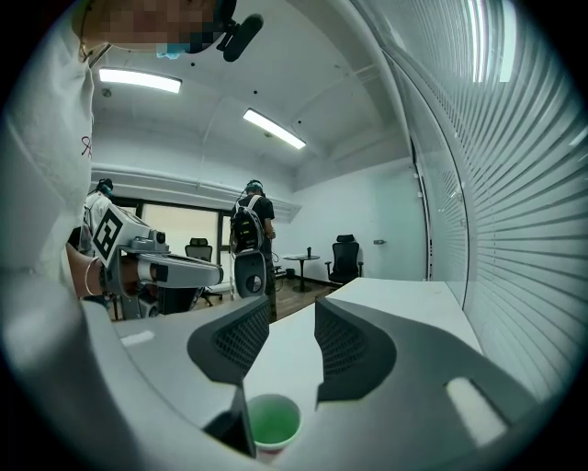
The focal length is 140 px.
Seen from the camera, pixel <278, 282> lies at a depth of 358cm.
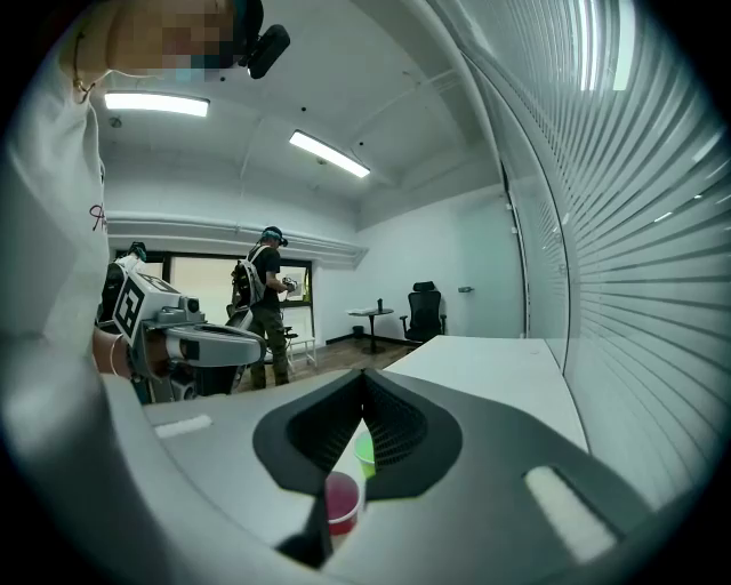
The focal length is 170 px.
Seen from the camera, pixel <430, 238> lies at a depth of 293cm.
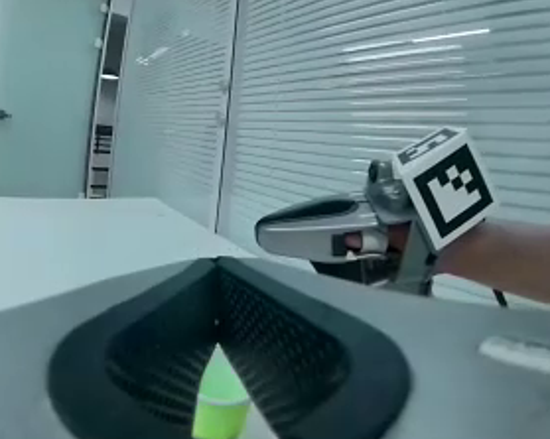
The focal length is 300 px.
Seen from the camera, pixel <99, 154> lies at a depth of 239cm.
